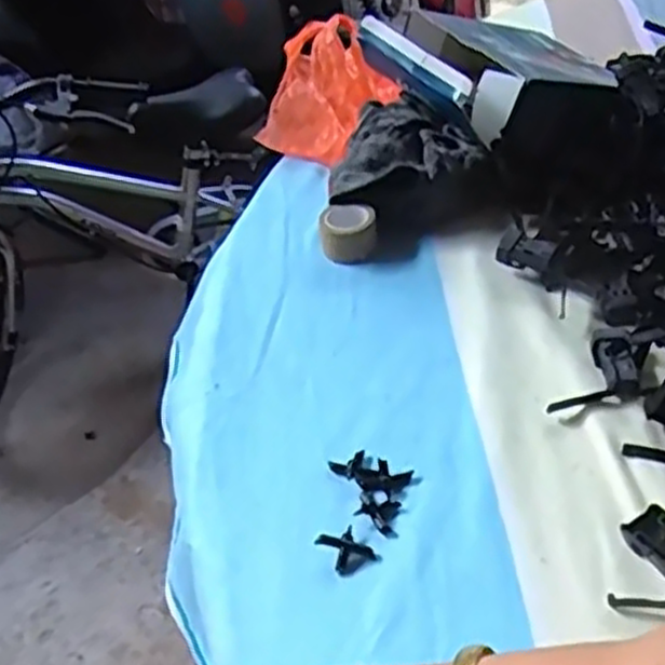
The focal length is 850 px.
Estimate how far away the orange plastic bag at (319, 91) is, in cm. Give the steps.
Endpoints: (357, 28), (254, 138)
Actual size ≈ 12.2 cm
Size in the image = √((357 − 254)² + (138 − 28)²) = 151 px
Depth = focal length × actual size / size in the image = 850 × 12.2 / 151 = 68.7 cm
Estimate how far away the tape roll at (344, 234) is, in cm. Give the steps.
Endpoints: (347, 204), (347, 264)
Actual size ≈ 4.0 cm
Size in the image = 264 − 204 = 60 px
Depth = focal length × actual size / size in the image = 850 × 4.0 / 60 = 56.7 cm
